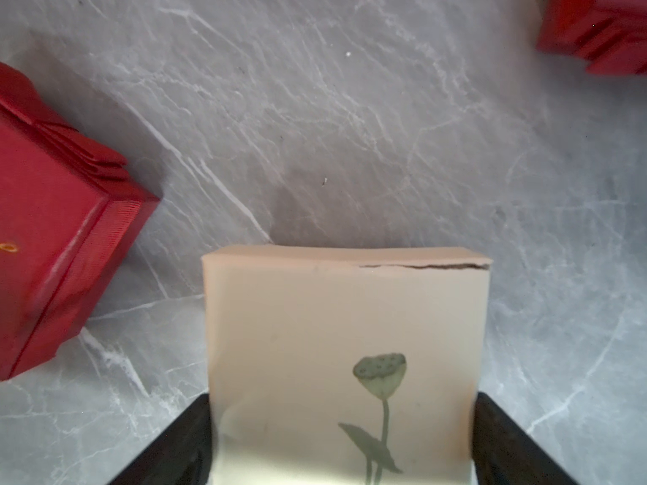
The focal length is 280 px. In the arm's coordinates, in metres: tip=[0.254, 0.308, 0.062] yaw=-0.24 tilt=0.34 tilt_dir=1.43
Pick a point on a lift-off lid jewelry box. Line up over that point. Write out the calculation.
Lift-off lid jewelry box: pixel (341, 334)
Going straight down, the gripper lands at: (344, 409)
Gap right in the image ≈ -0.002 m
Gap up in the image ≈ 0.027 m
Image right, in the arm's axes = (cos(yaw), sin(yaw)) = (cos(-0.24), sin(-0.24)) = (0.971, -0.238)
Image up, in the arm's axes = (-sin(yaw), cos(yaw)) = (0.238, 0.971)
Move = gap right × image right + gap up × image up = -0.002 × (0.971, -0.238) + 0.027 × (0.238, 0.971) = (0.004, 0.027) m
Target = tip + move = (0.254, 0.308) + (0.004, 0.027) = (0.258, 0.335) m
Length of the move = √(0.004² + 0.027²) = 0.027 m
Lined up to begin with (within 0.02 m)? 0.027 ≥ 0.02, so no
